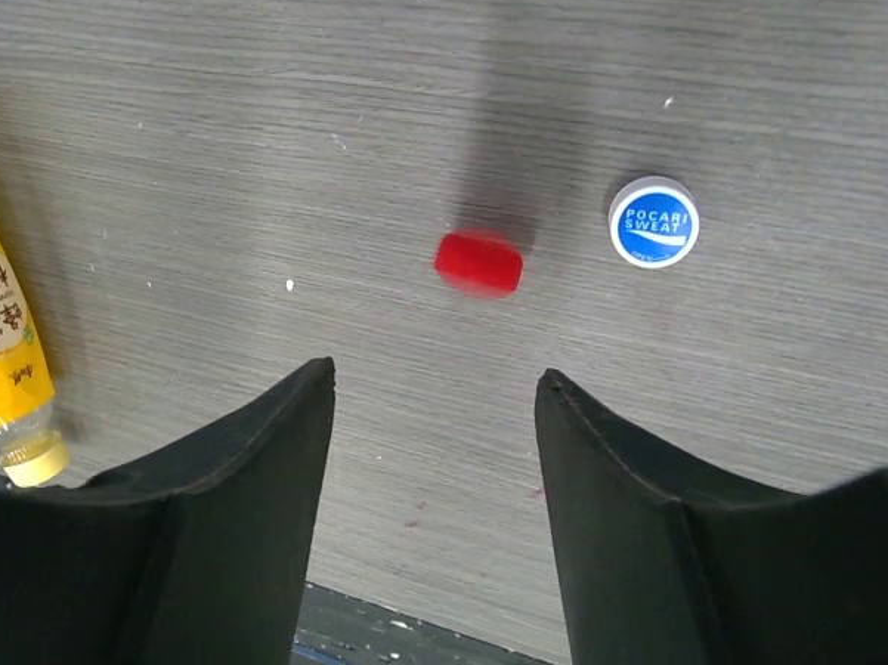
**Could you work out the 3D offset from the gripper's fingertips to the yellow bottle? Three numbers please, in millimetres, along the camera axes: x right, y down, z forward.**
-220, 16, 145

